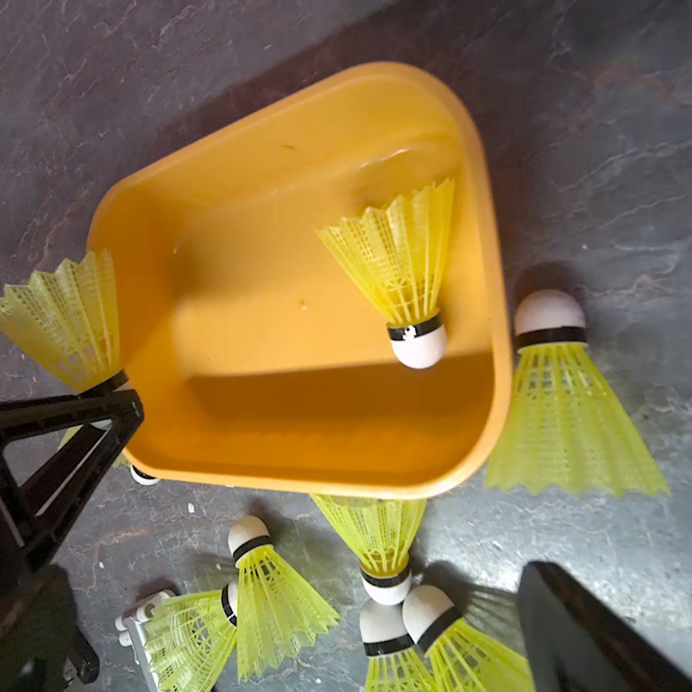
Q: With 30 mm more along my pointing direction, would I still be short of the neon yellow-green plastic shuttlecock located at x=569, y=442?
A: yes
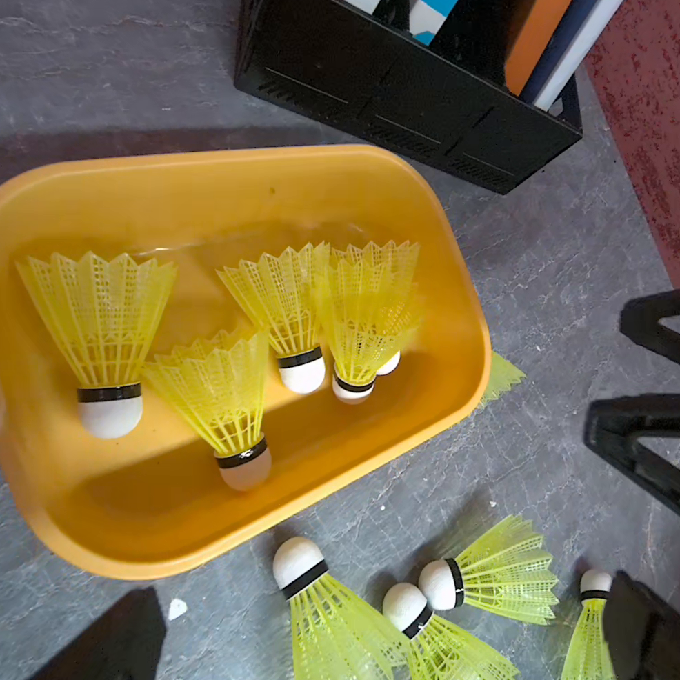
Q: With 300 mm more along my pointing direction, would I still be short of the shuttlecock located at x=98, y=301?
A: no
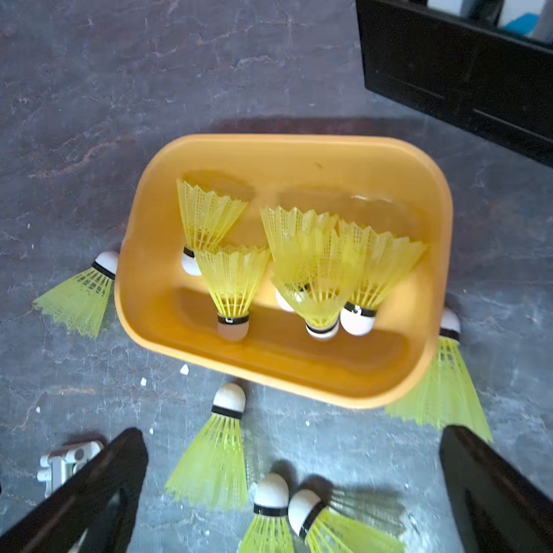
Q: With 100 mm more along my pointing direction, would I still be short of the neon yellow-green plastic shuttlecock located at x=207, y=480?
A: no
